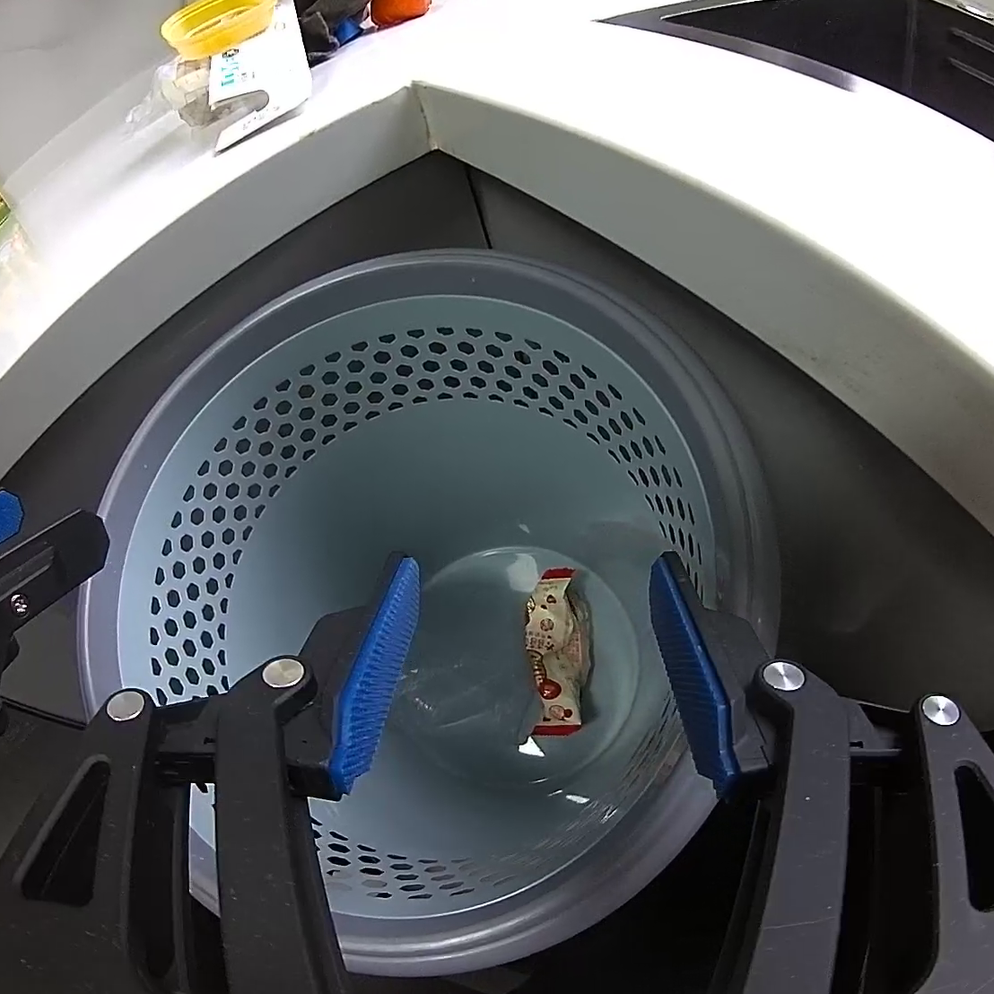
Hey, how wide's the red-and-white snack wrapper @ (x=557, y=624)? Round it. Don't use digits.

Four centimetres

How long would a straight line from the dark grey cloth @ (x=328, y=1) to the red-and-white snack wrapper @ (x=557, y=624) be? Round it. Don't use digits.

Forty-five centimetres

